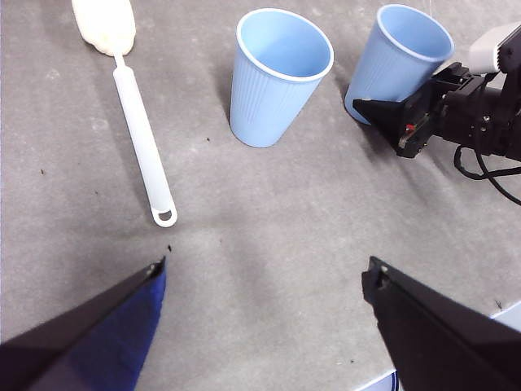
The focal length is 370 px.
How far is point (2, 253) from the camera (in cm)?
26.7
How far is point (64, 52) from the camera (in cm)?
37.2
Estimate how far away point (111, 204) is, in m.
0.307
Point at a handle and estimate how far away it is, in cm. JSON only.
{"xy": [155, 178], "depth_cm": 31.2}
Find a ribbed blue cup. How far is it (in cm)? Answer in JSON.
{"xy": [285, 53], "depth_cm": 34.8}
